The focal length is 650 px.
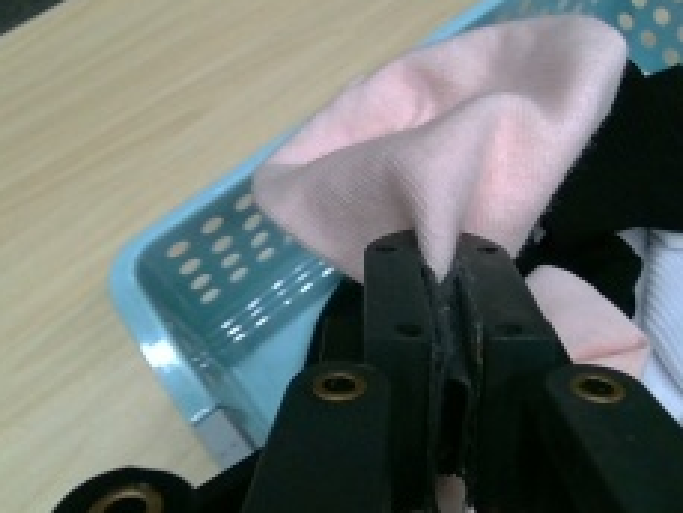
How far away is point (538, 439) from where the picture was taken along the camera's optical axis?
7.4cm

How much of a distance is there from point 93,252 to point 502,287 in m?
0.269

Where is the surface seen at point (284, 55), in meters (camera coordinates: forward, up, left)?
(0.362, 0.112, 0.031)

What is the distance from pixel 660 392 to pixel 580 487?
242mm

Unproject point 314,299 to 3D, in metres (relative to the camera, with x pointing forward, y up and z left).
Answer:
(0.301, -0.020, 0.012)

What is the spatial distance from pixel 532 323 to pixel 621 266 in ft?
0.673

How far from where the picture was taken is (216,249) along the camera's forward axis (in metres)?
0.257

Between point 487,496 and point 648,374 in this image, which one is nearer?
point 487,496

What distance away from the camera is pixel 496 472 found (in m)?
0.080

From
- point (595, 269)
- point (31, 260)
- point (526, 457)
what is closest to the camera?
point (526, 457)

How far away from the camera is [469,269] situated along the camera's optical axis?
98mm

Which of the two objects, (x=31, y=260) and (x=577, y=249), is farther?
(x=31, y=260)

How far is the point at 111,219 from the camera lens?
0.327 meters

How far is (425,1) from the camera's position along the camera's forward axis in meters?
0.374

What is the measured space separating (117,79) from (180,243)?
165 mm

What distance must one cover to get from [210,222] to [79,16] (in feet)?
0.699

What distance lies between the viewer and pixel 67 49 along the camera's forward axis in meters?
0.369

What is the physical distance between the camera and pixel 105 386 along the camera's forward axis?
0.966 feet

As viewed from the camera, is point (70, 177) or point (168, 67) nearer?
point (70, 177)

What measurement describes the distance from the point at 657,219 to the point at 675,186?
0.017 metres

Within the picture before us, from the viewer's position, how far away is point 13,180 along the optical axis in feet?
1.107

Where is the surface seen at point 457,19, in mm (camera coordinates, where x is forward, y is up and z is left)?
(258, 95, -47)

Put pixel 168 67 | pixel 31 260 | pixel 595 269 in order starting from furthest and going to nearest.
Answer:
pixel 168 67 → pixel 31 260 → pixel 595 269
